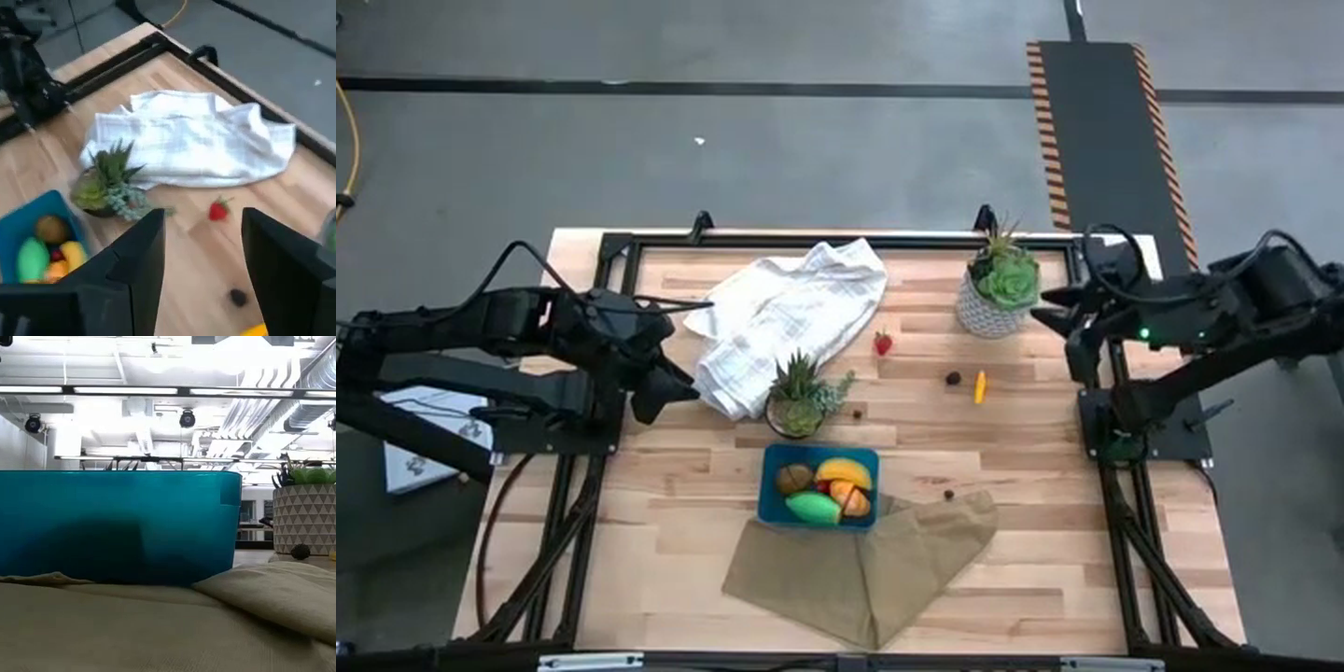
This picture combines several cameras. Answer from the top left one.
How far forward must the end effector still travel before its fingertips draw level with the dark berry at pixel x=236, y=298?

around 253 millimeters

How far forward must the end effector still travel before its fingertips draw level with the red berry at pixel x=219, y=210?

around 354 millimeters

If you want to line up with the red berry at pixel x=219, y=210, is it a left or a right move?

right

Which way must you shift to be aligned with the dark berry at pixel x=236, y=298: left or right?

right

